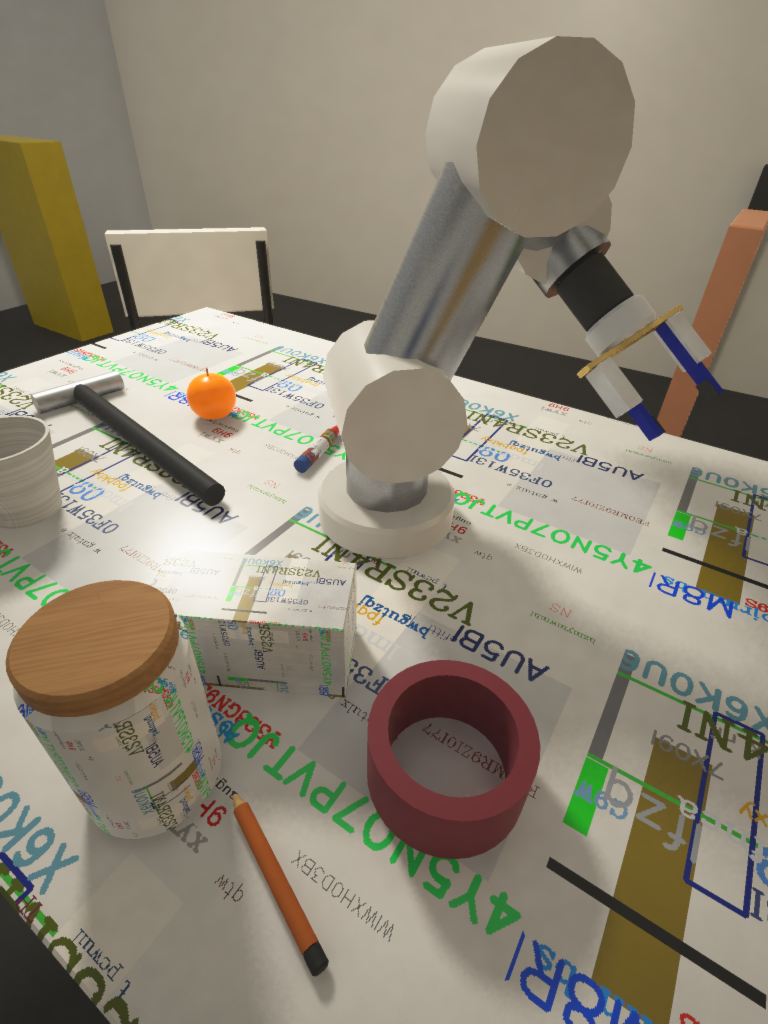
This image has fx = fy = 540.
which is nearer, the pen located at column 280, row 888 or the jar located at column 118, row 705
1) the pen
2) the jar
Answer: 2) the jar
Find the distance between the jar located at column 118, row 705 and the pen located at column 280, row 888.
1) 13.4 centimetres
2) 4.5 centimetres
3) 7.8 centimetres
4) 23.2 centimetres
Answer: 1) 13.4 centimetres
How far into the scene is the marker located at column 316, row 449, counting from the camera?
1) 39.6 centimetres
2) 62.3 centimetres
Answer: 2) 62.3 centimetres
